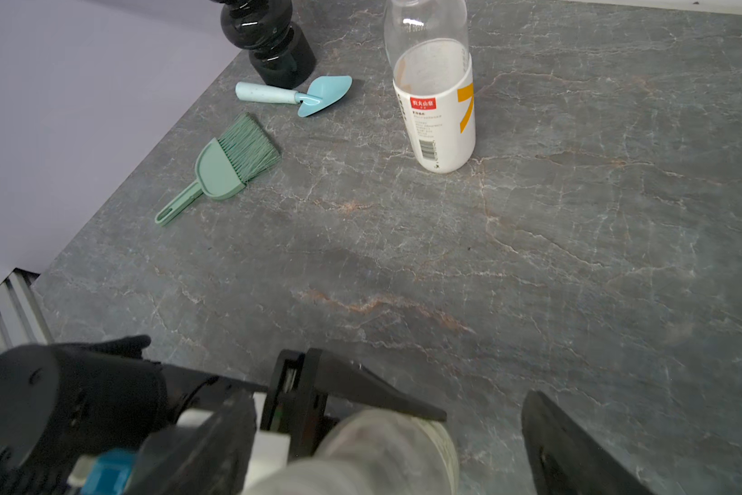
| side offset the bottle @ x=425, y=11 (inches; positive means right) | 0.9 |
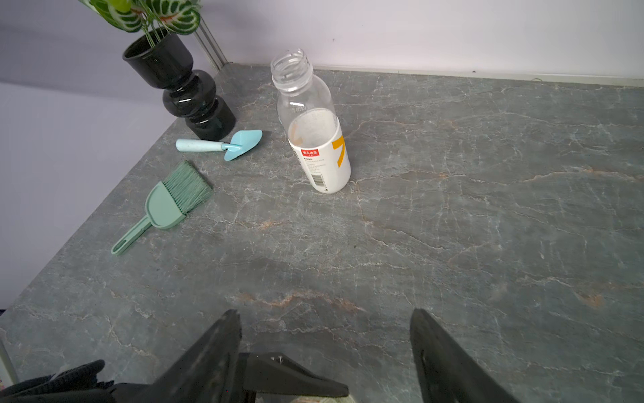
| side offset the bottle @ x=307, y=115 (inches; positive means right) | -0.8 |
